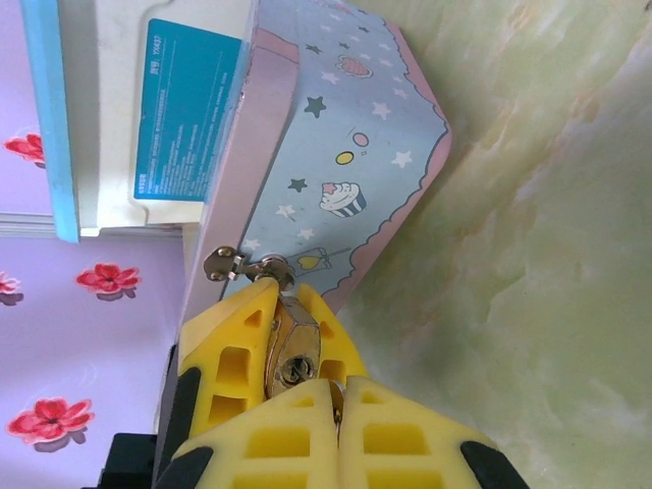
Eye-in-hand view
How far does pixel column 522, row 306 lie from the point of view of this shot (centimetres)? Looks like 14.8 centimeters.
Report the depth value at pixel column 605, row 203. Use centimetres. 12.3 centimeters.
how far is it pixel column 522, row 306 to pixel column 605, row 203
Use centimetres. About 4.6 centimeters, straight-line.
Tell me which of pixel column 58, row 355 and pixel column 155, row 245 is more distant from the lens. Pixel column 155, row 245 is further.
